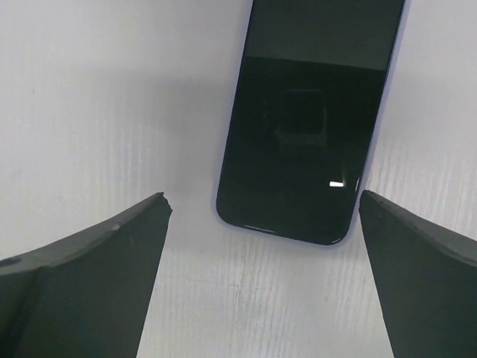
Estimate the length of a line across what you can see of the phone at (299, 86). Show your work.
Physical size: about 7.0 cm
Edge pixels: (239, 74), (379, 102)
Size in the image = sqrt((379 - 239)^2 + (102 - 74)^2) = 143 px
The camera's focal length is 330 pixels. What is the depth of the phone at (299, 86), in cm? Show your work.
Depth = focal length * physical size / size in the image = 330 * 7.0 / 143 = 16.2 cm
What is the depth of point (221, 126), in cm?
17.6
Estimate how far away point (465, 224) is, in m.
0.18
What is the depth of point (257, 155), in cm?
16.8
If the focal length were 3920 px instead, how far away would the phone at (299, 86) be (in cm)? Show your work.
Depth = focal length * physical size / size in the image = 3920 * 7.0 / 143 = 191.9 cm
